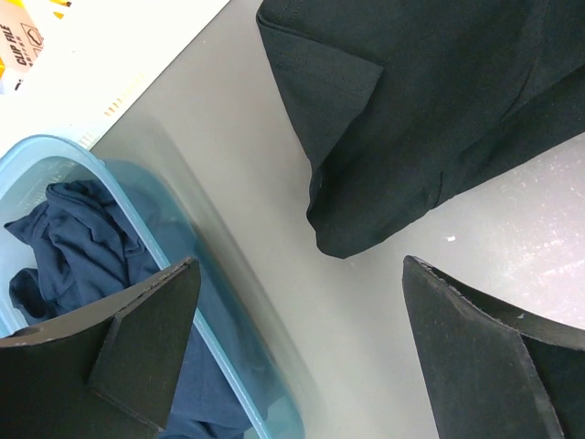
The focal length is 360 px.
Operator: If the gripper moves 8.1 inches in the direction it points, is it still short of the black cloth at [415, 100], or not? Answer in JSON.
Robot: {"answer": false}
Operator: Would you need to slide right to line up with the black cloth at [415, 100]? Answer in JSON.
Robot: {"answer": true}
